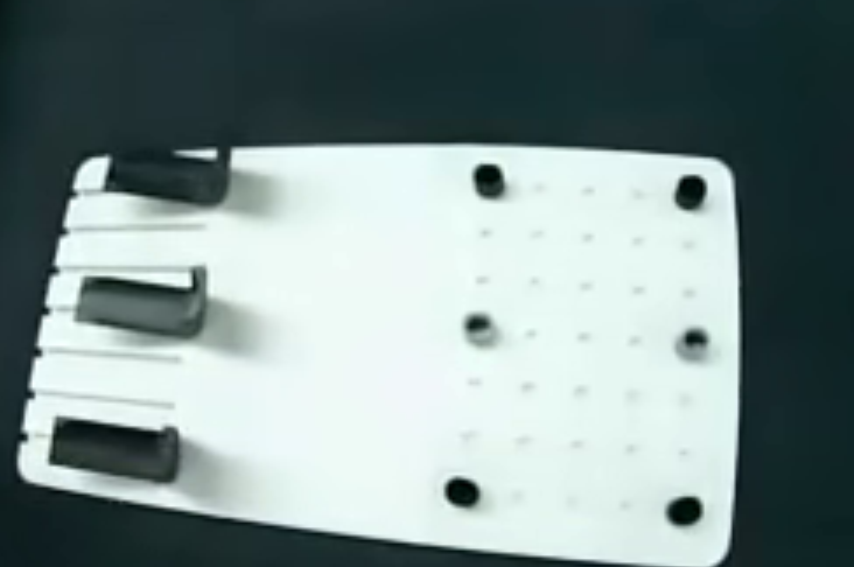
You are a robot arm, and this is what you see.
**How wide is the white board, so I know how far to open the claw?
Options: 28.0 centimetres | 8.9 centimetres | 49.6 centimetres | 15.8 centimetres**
15.8 centimetres

